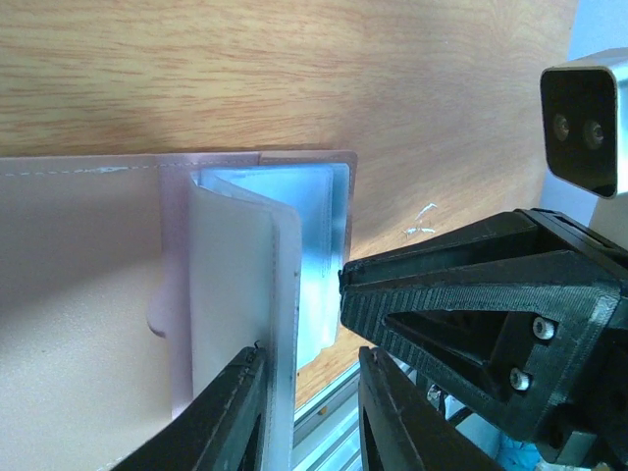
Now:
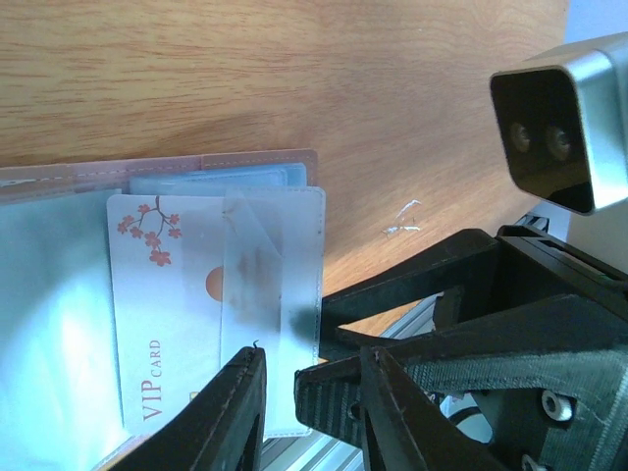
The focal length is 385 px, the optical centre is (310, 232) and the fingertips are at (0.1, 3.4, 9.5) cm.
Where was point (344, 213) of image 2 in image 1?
[372, 213]
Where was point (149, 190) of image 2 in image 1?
[219, 182]
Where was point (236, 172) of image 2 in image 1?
[289, 169]
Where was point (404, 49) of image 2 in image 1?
[432, 60]
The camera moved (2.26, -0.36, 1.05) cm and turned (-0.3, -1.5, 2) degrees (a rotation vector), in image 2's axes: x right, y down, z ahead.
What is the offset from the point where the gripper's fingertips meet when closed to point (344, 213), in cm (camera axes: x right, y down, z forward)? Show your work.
Same point in image 1: (372, 213)
Lens distortion: small
With the camera's turn undone = (372, 213) rotated by (0.3, 1.5, -2) degrees = (382, 209)
Parallax in x = 382 - 344 = 38 px
Pixels from centre = 382 - 310 = 72 px
Depth = (focal length * move right - pixels from centre * move ahead) / parallax = (385 * 2.26 - 72 * 1.05) / 38 = (870.1 - 75.6) / 38 = 794.5 / 38 = 20.9 cm
Right of the camera = (x - centre x) * depth / focal length = (344 - 310) * 20.9 / 385 = 1.8 cm
Down from the camera = (y - centre y) * depth / focal length = (213 - 232) * 20.9 / 385 = -1.0 cm
From the fingertips = (right, down, depth) - fingertips = (1.8, -1.0, 20.9) - (0.1, 3.4, 9.5) = (1.7, -4.4, 11.4) cm
Between the fingers? no
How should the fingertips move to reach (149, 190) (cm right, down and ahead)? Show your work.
Same point in image 1: (219, 182)
Lens distortion: small
With the camera's turn undone = (219, 182) rotated by (0.3, 1.5, -2) degrees = (228, 183)
Parallax in x = 228 - 149 = 79 px
Pixels from centre = 228 - 310 = -82 px
Depth = (focal length * move right - pixels from centre * move ahead) / parallax = (385 * 2.26 - (-82) * 1.05) / 79 = (870.1 - (-86.1)) / 79 = 956.2 / 79 = 12.1 cm
Right of the camera = (x - centre x) * depth / focal length = (149 - 310) * 12.1 / 385 = -5.1 cm
Down from the camera = (y - centre y) * depth / focal length = (190 - 232) * 12.1 / 385 = -1.3 cm
From the fingertips = (right, down, depth) - fingertips = (-5.1, -1.3, 12.1) - (0.1, 3.4, 9.5) = (-5.2, -4.7, 2.6) cm
Between the fingers? no
